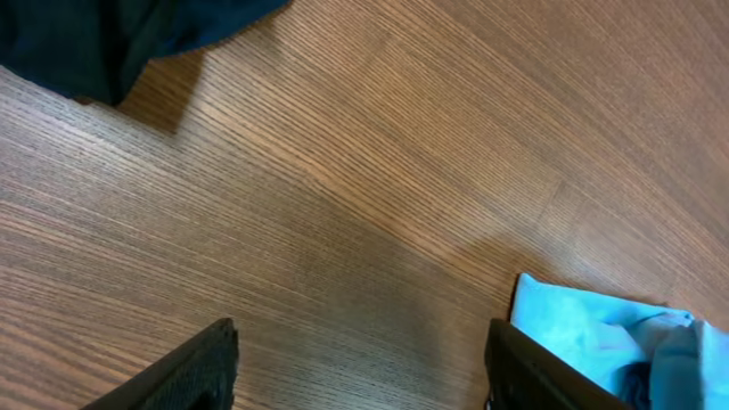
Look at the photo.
Q1. Alignment to the blue cloth at pixel (649, 352), two components please: lateral and vertical.
A1. Right 23.6 centimeters, down 17.0 centimeters

Q2. Which way and how far, horizontally and vertically, to line the fingers up with the black garment at pixel (80, 44)?
A2. Left 9.0 centimeters, up 6.7 centimeters

Q3. In gripper-forward terms, how far away is the blue cloth at pixel (649, 352) from the tips?
A3. 14.8 centimeters

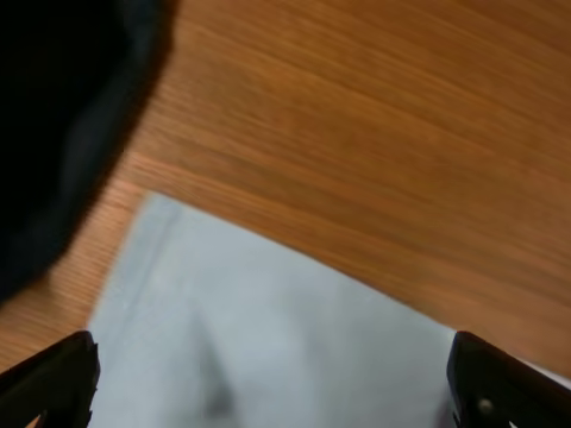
Q4. Alignment to the black garment at pixel (23, 73), two components please: lateral and vertical.
A4. Left 9.2 centimeters, up 5.7 centimeters

Q5. In gripper-forward terms, how far away is the black garment at pixel (23, 73) from the tips?
A5. 7.7 centimeters

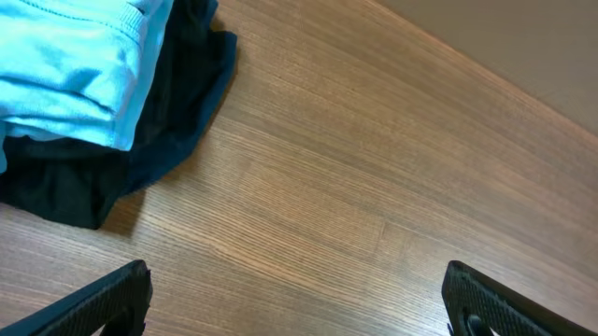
Q6. In gripper-forward terms, how far away is the black garment at pixel (67, 176) from the tips?
A6. 11.1 centimeters

